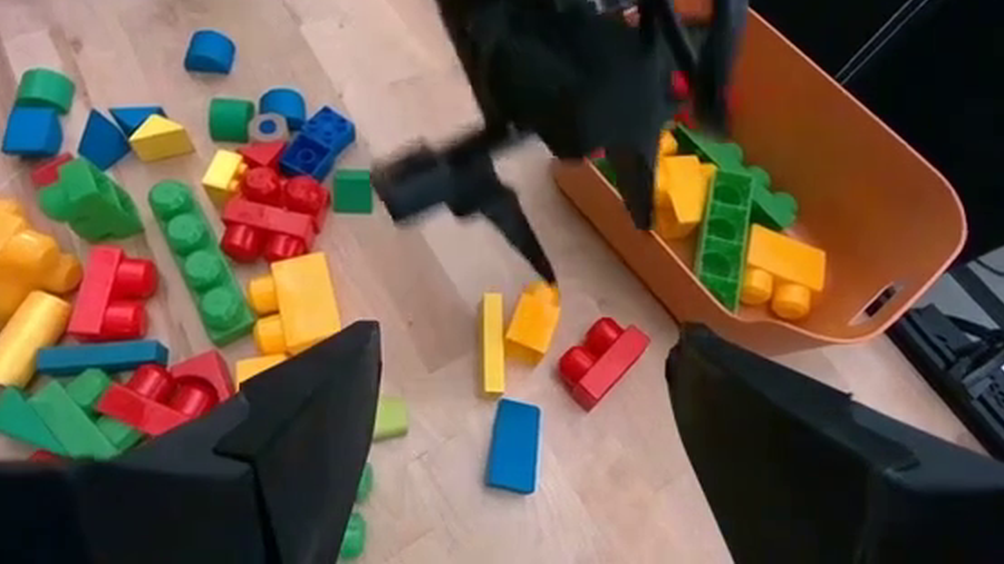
Would it be wrong to say the part of the orange tub at [879, 216] is in the left half of the picture?
1: no
2: yes
2: yes
In a left-right flipped copy of this picture, which side would the small green block at [46, 89] be on relative to the blue block at [513, 456], left or right?
1: left
2: right
2: right
Would a hand coming straight in from the right edge of the frame pass the small green block at [46, 89]'s horizontal position before reaching the blue block at [513, 456]'s?
1: yes
2: no
2: no
Turning the photo upside down by flipping it top to bottom, on which side would the orange tub at [879, 216] appear, left or right?
1: right
2: left
1: right
Suppose the image is mirrored top-to-bottom; is the blue block at [513, 456] then positioned lower in it than the small green block at [46, 89]?
1: no
2: yes
1: no
